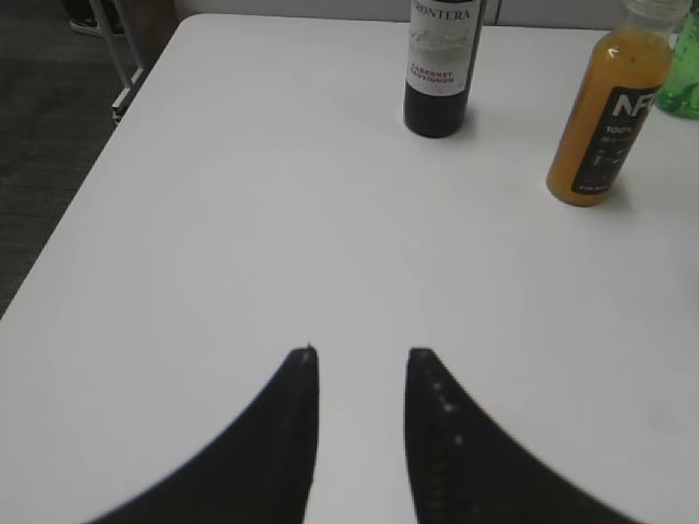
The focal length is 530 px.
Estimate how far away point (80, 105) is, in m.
1.69
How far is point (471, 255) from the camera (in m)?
0.42
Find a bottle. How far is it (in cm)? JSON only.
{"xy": [629, 62], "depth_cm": 36.0}
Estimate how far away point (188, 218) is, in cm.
46.1
